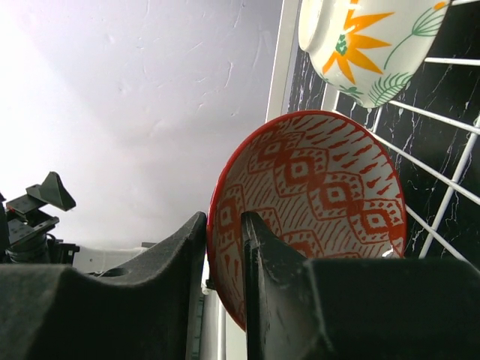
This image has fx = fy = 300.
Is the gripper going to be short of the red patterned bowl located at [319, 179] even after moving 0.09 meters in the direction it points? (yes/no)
no
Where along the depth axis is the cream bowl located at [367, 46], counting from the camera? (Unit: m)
roughly 0.158 meters
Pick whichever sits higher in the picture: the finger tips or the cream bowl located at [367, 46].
the cream bowl located at [367, 46]
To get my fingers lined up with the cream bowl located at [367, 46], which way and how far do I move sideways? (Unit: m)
0.078 meters to the right
